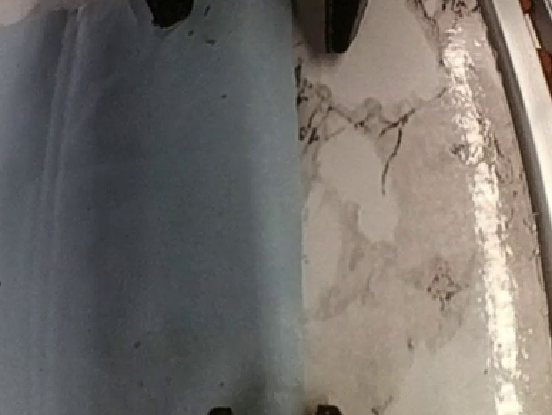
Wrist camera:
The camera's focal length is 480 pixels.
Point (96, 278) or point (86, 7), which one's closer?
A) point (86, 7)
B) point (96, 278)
B) point (96, 278)

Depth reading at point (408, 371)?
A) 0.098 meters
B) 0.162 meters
A) 0.098 meters

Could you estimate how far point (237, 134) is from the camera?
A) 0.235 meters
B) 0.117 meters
B) 0.117 meters

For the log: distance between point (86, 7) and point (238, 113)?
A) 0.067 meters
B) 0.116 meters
A) 0.067 meters

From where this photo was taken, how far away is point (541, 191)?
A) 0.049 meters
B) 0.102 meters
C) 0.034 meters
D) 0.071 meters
B) 0.102 meters

